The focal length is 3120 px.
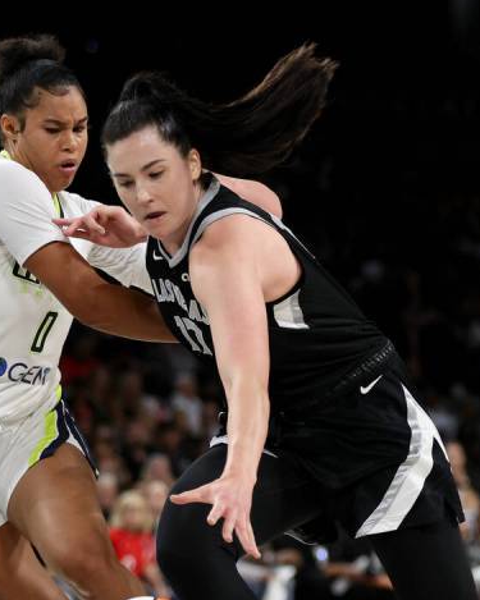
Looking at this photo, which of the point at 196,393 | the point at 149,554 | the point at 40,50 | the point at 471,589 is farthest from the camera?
the point at 196,393

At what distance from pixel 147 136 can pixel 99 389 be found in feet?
63.6

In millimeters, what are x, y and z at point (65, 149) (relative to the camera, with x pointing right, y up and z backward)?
(-512, 444, -9202)

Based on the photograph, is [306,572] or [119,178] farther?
[306,572]

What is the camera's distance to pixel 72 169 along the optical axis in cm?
930

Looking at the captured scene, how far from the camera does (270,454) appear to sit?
8149 mm

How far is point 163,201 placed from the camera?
8077 millimetres

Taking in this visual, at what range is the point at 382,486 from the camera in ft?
25.8

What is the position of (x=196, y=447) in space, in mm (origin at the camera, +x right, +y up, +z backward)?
(-365, -1236, -26208)

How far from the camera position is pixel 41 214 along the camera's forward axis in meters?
8.79

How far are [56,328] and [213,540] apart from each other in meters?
1.58

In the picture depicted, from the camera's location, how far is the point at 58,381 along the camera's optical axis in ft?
30.4

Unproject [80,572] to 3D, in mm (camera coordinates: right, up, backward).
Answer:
(-431, -735, -8407)

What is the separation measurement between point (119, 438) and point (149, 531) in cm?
468

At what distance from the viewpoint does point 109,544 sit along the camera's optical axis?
8531 millimetres

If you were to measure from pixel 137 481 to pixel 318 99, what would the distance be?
16163 millimetres

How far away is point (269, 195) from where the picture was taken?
9.03 meters

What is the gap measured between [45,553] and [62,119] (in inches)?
54.6

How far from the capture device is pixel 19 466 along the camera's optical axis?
28.8 ft

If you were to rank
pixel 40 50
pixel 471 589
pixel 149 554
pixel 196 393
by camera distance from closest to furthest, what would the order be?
pixel 471 589 < pixel 40 50 < pixel 149 554 < pixel 196 393

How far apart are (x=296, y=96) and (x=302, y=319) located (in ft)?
2.55

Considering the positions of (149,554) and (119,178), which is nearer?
(119,178)

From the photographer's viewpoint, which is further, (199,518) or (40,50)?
(40,50)
